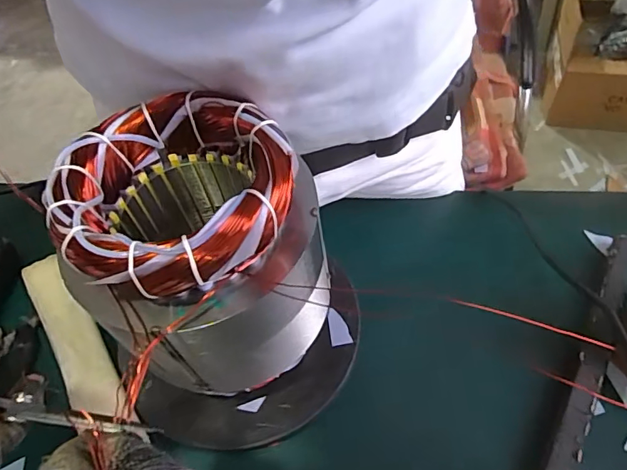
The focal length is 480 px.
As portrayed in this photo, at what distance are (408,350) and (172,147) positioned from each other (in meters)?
0.249

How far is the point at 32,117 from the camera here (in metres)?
1.884

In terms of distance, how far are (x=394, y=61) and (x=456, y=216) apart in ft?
0.725

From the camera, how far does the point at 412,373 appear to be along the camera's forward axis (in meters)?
0.390

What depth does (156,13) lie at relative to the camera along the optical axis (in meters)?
0.230

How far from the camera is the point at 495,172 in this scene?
0.803 metres

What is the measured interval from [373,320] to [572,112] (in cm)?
133.4

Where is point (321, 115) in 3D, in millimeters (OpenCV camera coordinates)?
(5, -77, 311)

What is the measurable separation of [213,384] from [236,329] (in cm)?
4.1

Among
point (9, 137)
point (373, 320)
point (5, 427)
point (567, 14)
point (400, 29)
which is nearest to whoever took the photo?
point (5, 427)

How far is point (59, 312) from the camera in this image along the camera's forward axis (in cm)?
39.8

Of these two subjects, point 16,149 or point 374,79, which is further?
point 16,149

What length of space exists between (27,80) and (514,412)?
2.169m

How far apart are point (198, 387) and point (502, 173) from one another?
0.655 m

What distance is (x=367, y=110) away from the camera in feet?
1.033

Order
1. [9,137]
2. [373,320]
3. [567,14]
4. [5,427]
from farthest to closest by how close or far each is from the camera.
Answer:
[9,137] > [567,14] > [373,320] > [5,427]

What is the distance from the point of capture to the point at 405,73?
301 mm

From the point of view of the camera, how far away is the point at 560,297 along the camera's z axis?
39.4 cm

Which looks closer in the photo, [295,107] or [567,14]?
[295,107]

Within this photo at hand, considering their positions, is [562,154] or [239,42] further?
[562,154]

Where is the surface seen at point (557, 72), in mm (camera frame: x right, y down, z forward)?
(733, -487, 1425)

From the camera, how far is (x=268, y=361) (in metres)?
0.329

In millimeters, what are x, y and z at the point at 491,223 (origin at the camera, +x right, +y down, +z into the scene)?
(173, -11, 458)
